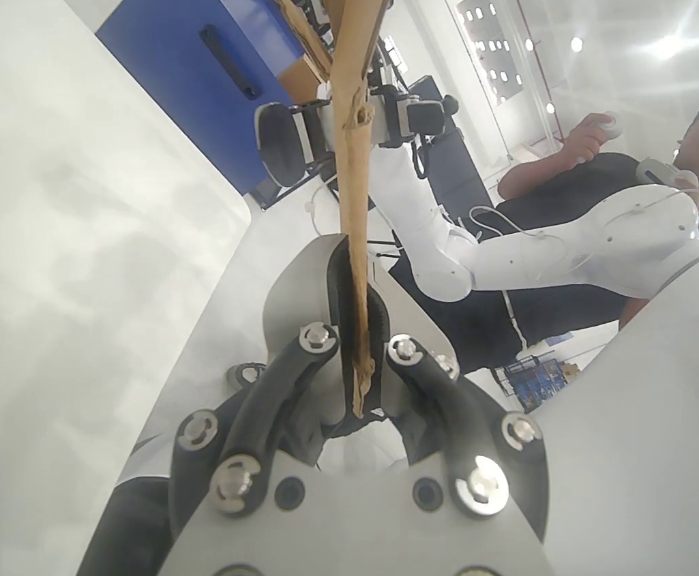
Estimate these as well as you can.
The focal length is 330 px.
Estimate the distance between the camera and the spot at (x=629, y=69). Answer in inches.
162.4
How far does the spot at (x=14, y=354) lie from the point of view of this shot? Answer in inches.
9.3
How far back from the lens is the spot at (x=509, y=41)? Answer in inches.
211.5
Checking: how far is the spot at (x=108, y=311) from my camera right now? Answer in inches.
12.3
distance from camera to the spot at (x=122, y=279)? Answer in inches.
13.3
